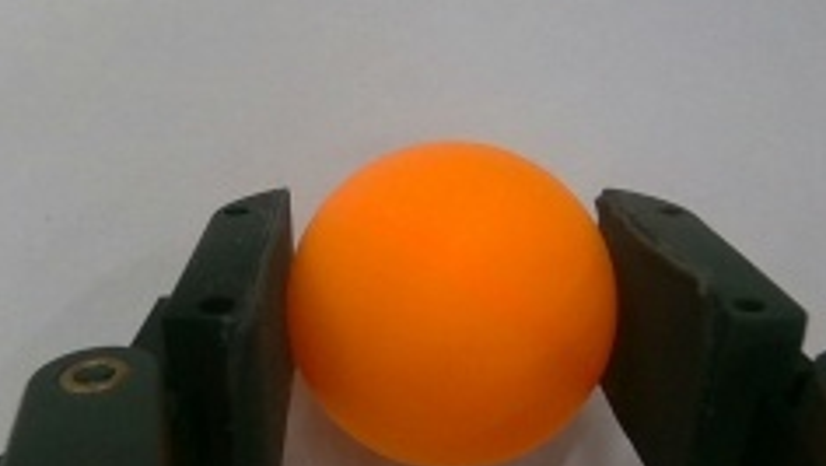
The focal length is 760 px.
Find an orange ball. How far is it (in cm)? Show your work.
Pixel: (449, 289)
Endpoints: (288, 306), (614, 306)
Apparent size = 614 - 288 = 326 px
True size ≈ 3.8 cm
Distance = focal length · true size / apparent size = 760 · 3.8 / 326 = 8.9 cm
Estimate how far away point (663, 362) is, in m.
0.086
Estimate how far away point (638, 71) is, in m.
0.139
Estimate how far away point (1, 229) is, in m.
0.113
